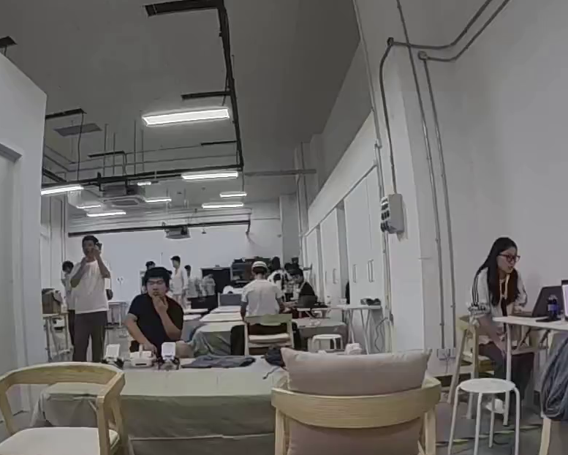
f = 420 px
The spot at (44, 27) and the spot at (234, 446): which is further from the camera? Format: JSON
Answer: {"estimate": "spot at (44, 27)"}
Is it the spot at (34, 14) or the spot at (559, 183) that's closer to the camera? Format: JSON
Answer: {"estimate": "spot at (559, 183)"}
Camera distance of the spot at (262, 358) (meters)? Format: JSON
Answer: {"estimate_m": 3.00}
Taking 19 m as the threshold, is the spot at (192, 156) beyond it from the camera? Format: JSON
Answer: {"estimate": false}
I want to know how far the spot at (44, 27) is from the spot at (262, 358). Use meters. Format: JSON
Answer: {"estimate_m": 6.06}
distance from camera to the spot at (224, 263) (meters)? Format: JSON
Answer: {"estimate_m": 7.45}
